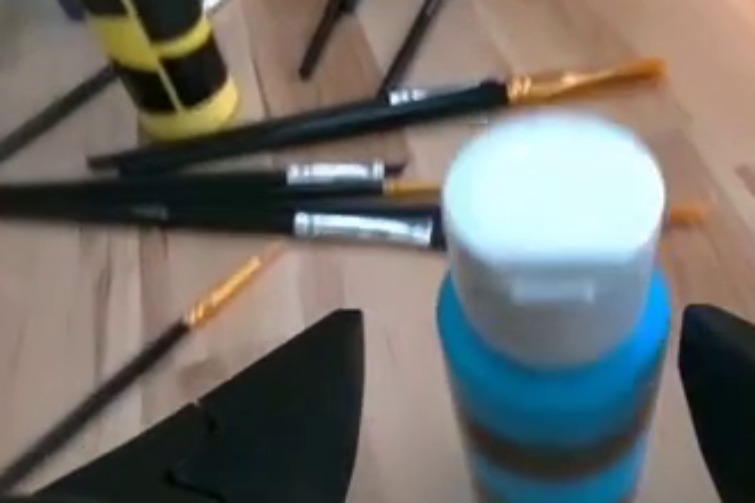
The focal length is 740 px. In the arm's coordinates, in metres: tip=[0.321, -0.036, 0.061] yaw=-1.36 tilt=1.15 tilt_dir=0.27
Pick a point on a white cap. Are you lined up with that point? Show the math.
White cap: at (554, 181)
Spot straight below the gripper: (538, 331)
Error right in the picture ~ 0.004 m
Error up in the picture ~ 0.000 m
Picture right, in the arm's axes = (cos(yaw), sin(yaw)) = (cos(-1.36), sin(-1.36)) = (0.209, -0.978)
Picture up, in the arm's axes = (-sin(yaw), cos(yaw)) = (0.978, 0.209)
Move = error right * picture right + error up * picture up = 0.004 * (0.209, -0.978) + 0.000 * (0.978, 0.209) = (0.001, -0.004) m
Goal = tip + move = (0.321, -0.036) + (0.001, -0.004) = (0.322, -0.040) m
Distance to move = sqrt(0.001**2 + (-0.004)**2) = 0.004 m
Lined up (within 0.02 m)? 0.004 < 0.02, so yes
